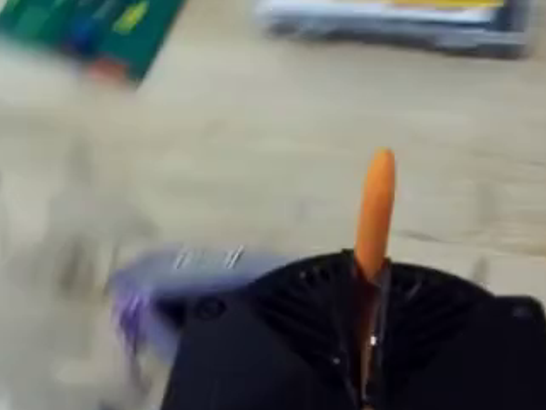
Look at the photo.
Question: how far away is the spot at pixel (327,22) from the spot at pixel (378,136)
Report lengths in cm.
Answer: 9.0 centimetres

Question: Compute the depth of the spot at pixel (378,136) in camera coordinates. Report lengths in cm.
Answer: 44.0 centimetres

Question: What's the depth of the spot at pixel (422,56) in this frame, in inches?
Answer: 17.6 inches

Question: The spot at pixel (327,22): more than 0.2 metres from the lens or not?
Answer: Yes

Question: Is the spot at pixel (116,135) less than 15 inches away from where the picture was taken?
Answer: No

